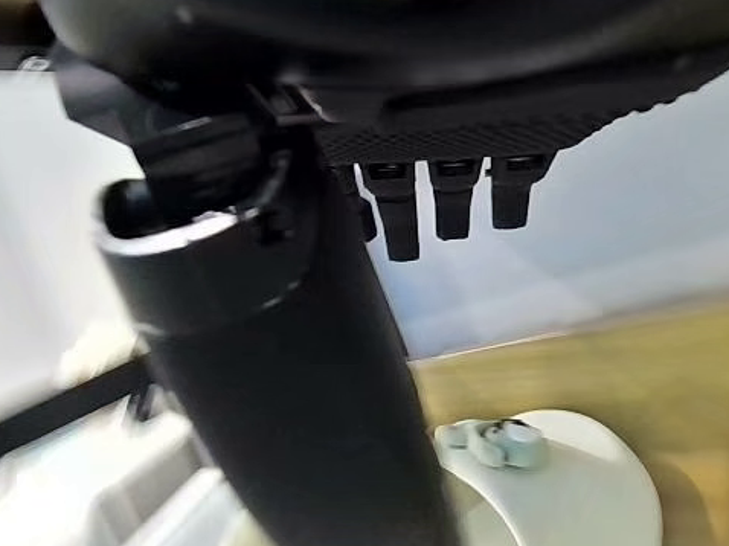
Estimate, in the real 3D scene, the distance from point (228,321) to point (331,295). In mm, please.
14 millimeters
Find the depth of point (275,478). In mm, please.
74 millimeters
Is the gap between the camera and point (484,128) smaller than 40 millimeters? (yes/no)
no
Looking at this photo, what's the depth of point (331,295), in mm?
65 millimeters
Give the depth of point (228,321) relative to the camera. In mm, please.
63 millimeters
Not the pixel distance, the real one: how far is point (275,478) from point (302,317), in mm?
28 millimeters
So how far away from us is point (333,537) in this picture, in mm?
82 millimeters
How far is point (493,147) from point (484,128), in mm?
7 millimeters
